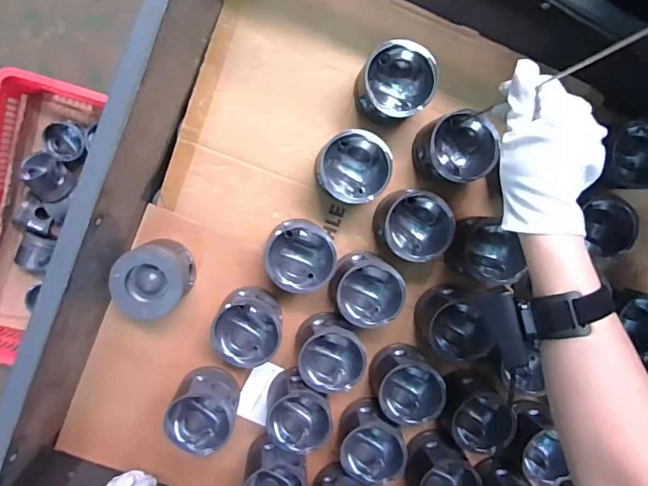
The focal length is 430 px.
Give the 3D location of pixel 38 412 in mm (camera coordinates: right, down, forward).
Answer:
(-324, 192, 486)

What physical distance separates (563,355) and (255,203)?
388mm

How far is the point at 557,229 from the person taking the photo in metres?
0.370

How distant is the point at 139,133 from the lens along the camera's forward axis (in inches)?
17.03

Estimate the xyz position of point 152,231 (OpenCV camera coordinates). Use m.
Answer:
(-0.227, -0.016, 0.566)

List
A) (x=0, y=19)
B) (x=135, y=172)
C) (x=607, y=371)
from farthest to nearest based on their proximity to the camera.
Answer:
1. (x=0, y=19)
2. (x=135, y=172)
3. (x=607, y=371)

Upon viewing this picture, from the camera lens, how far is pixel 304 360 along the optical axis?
0.551 meters

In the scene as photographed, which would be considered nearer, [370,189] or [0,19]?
[370,189]

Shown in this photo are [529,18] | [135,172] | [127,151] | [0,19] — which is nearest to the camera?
[127,151]

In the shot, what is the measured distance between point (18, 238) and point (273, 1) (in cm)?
85.1

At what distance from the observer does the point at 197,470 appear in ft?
2.078

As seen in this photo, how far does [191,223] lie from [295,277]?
0.525ft

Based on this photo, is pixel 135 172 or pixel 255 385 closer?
pixel 135 172

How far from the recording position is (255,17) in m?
0.535

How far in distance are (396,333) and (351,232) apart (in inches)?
6.17

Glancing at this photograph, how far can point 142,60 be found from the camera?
396 millimetres

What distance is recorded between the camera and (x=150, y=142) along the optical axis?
0.483m

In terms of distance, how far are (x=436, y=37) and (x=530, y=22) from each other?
113 millimetres

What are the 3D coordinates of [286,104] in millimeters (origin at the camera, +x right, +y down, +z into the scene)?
(-49, -180, 561)

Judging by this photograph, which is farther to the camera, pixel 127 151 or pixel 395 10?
pixel 395 10

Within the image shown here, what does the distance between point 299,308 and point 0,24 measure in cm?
98.9

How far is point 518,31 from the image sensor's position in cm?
55.5

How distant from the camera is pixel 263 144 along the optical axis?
1.864ft
